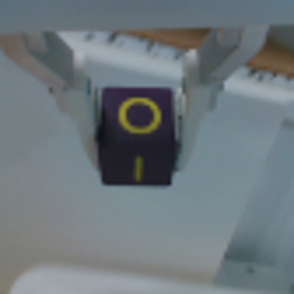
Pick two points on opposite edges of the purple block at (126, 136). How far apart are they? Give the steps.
True span ≈ 3.2 cm
Opposite edges: (99, 136), (173, 136)
Apparent span = 173 - 99 = 74 px
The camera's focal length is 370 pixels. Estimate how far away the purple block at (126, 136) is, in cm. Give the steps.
Distance = focal length * true span / apparent span = 370 * 3.2 / 74 = 16.0 cm
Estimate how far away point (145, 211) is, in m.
0.305
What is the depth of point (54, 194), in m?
0.293
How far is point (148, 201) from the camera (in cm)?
30.0
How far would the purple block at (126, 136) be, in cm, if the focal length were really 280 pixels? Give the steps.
Distance = focal length * true span / apparent span = 280 * 3.2 / 74 = 12.1 cm
